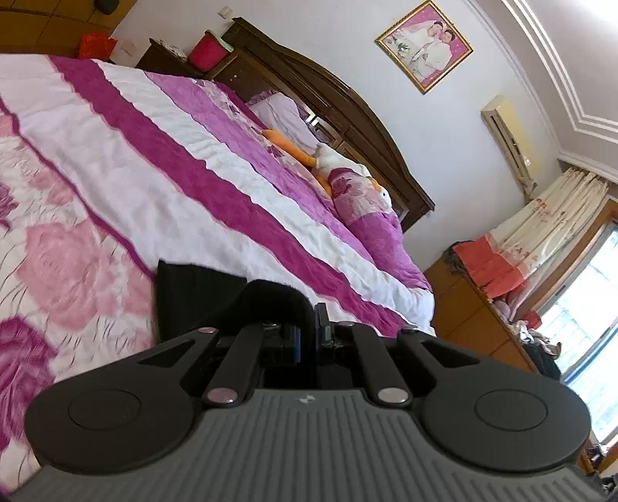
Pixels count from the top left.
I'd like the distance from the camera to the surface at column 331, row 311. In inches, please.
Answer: Approximately 20.2 inches.
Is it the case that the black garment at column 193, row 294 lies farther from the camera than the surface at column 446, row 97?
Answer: no
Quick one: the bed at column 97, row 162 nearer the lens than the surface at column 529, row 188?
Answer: yes
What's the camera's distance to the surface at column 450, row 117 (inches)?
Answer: It's 77.5 inches away.
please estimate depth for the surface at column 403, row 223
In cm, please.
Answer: About 231.1 centimetres from the camera.
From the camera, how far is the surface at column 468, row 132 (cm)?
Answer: The surface at column 468, row 132 sits about 201.5 centimetres away.
